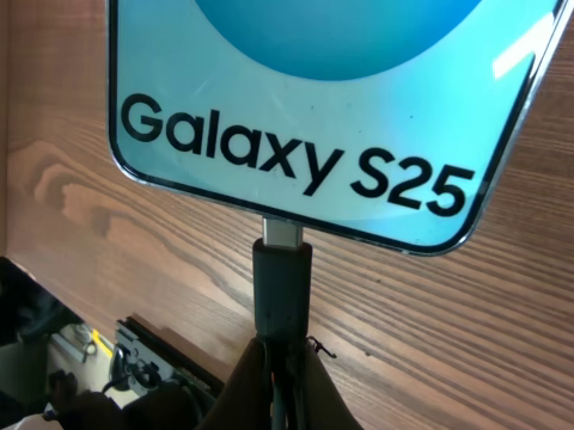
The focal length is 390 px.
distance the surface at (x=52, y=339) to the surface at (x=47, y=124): 216.0 centimeters
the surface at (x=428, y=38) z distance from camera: 6.1 centimeters
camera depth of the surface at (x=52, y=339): 225.9 centimeters
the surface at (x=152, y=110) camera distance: 7.4 centimeters
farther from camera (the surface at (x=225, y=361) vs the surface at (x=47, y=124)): the surface at (x=47, y=124)
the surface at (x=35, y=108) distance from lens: 59.2 centimeters
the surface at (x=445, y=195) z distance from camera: 6.7 centimeters
